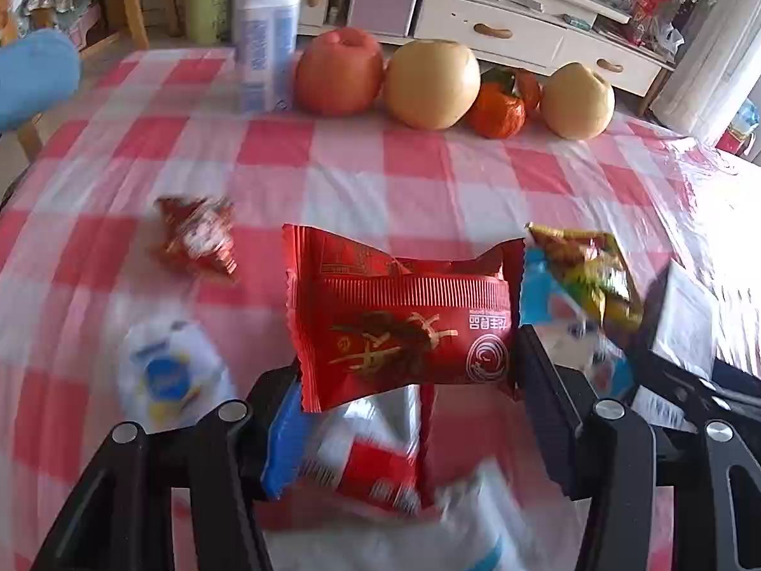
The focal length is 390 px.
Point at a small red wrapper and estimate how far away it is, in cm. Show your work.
Location: (376, 321)
Endpoints: (287, 317), (511, 331)
Apparent span = √((511 - 287)² + (331 - 317)²) = 224 px
Actual span ≈ 6.3 cm
Depth = focal length × actual span / apparent span = 390 × 6.3 / 224 = 11.0 cm
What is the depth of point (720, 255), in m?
0.34
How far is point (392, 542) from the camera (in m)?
0.12
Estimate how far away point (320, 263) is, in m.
0.11
